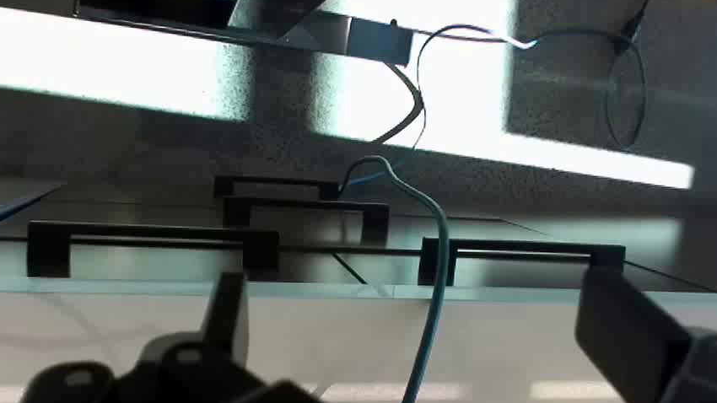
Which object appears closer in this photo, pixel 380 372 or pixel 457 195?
pixel 380 372

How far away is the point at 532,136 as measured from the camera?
143.5 centimetres

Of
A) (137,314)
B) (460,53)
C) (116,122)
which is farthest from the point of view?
(460,53)

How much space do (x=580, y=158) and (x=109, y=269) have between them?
121.4cm

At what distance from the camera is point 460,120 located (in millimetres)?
1386

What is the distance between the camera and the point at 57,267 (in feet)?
1.64

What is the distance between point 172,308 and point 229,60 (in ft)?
2.91

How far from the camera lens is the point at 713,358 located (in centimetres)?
11.9

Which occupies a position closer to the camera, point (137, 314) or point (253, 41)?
point (137, 314)

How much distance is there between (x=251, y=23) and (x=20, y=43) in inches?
19.19

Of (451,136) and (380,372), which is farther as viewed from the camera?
(451,136)

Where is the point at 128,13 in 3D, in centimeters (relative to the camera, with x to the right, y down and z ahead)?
(-42.0, -34.3, 111.0)

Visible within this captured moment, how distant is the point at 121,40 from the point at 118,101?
11.6 centimetres

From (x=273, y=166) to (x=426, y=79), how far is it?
0.38 m

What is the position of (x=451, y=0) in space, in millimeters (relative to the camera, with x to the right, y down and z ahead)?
(193, -424, 1346)

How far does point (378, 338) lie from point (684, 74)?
1335mm

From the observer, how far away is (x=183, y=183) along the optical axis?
123.1 cm

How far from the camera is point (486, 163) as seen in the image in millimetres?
1416

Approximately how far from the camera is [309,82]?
1.27 meters

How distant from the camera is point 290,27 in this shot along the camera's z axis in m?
0.98

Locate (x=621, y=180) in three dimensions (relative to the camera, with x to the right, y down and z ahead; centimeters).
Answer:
(60.6, -4.9, 150.7)

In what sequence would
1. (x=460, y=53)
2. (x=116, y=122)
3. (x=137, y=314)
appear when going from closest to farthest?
(x=137, y=314)
(x=116, y=122)
(x=460, y=53)

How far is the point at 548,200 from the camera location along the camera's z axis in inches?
57.75
